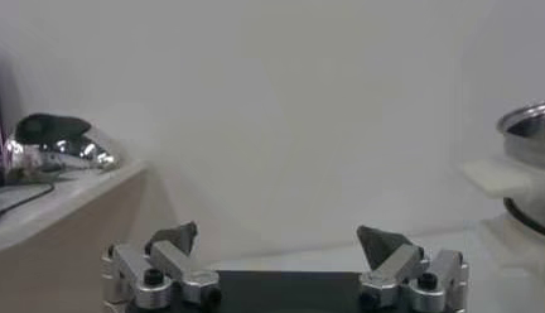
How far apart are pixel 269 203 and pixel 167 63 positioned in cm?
30.3

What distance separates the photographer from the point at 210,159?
73.6 cm

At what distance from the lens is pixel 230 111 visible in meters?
0.71

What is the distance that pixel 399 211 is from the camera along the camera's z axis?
2.323ft

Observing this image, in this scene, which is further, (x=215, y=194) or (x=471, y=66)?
(x=215, y=194)

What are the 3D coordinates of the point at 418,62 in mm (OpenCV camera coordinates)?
(230, -149, 654)

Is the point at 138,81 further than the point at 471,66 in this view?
Yes

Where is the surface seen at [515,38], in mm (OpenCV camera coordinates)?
(369, -179, 626)

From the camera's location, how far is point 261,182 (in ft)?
2.40

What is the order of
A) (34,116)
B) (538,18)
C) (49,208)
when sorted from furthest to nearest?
(34,116)
(538,18)
(49,208)

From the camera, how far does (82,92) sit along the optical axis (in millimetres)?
744

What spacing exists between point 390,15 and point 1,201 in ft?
2.09

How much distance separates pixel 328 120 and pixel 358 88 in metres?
0.07

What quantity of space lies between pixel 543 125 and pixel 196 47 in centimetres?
51.4

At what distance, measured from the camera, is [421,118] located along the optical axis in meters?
0.67

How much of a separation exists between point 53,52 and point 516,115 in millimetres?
736

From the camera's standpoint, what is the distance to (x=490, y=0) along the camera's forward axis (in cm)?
62.0

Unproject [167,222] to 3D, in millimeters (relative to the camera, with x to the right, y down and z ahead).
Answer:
(-196, 122, 773)

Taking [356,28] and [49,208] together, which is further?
[356,28]

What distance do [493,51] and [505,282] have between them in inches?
13.33

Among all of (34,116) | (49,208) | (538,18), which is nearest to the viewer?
(49,208)

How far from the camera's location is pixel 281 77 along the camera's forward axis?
689mm

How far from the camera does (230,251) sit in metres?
0.77
